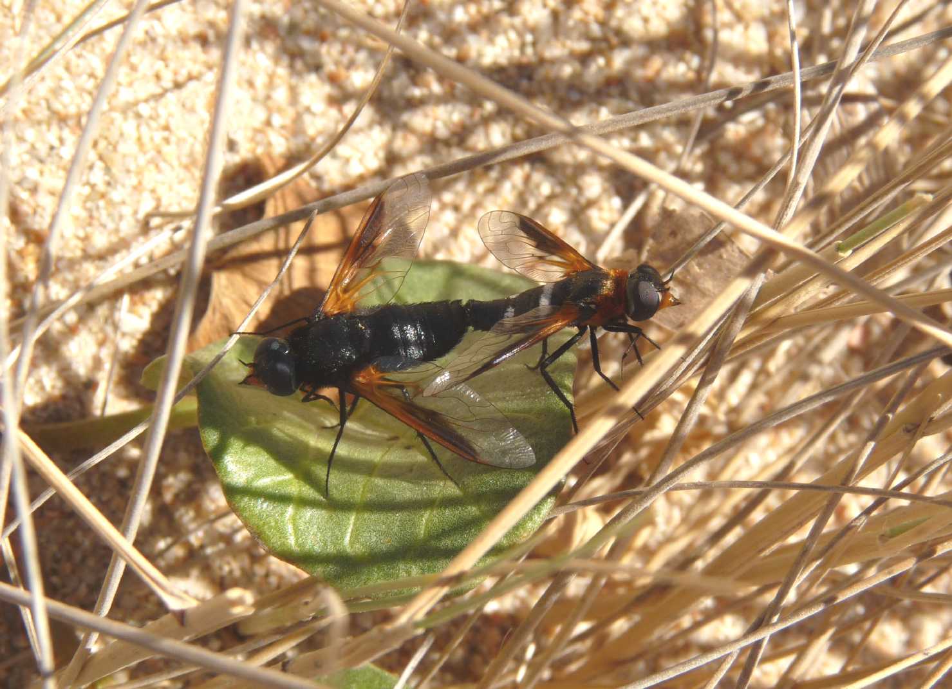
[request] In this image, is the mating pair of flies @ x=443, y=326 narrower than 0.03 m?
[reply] Yes.
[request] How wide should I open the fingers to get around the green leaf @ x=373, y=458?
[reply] That'd be about 0.019 m.
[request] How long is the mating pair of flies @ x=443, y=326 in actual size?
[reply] I'd put the mating pair of flies @ x=443, y=326 at 0.026 m.
